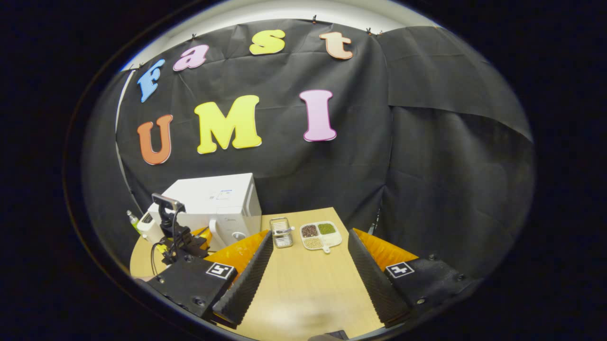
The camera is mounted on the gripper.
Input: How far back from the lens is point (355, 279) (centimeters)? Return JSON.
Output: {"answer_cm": 36.0}
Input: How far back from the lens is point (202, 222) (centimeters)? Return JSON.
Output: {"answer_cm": 37.5}
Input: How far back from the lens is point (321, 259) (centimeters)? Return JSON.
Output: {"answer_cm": 46.6}
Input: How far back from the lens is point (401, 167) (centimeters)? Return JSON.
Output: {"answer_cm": 79.1}
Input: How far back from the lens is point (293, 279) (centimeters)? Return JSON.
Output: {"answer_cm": 38.4}
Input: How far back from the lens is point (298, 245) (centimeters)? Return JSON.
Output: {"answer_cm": 54.1}
